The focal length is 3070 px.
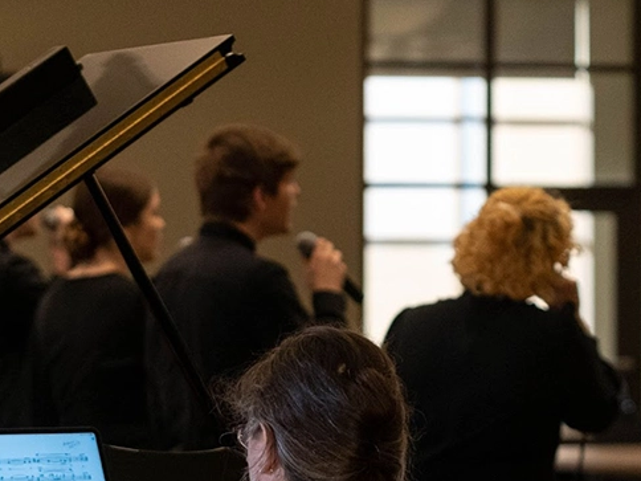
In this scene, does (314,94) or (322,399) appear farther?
(314,94)

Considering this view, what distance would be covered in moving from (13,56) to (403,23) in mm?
2875

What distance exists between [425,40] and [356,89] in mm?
1008

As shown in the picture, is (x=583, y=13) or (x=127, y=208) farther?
(x=583, y=13)

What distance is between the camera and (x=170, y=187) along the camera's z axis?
64.9 feet

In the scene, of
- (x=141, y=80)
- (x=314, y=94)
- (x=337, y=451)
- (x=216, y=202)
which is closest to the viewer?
(x=337, y=451)

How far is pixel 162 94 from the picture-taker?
392 cm

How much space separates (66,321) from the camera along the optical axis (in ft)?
25.1

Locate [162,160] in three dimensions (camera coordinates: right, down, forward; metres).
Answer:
(-1.02, -0.51, 19.80)

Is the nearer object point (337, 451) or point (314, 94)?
point (337, 451)

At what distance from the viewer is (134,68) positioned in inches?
156

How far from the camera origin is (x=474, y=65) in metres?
21.0

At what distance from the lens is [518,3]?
69.3 ft

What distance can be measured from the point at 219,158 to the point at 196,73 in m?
3.14

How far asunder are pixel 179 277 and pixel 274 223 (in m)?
0.25

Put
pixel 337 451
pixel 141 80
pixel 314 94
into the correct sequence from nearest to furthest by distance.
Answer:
1. pixel 337 451
2. pixel 141 80
3. pixel 314 94

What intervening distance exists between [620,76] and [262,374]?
18.1 metres

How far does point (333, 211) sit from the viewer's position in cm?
1994

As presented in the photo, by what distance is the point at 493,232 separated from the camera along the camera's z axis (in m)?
6.33

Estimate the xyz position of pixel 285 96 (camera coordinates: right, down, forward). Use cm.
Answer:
(-23, -94, 2008)

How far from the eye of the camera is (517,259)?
20.6 ft

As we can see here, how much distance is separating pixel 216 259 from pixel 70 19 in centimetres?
1303

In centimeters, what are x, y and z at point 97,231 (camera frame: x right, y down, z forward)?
(-56, -2, 776)
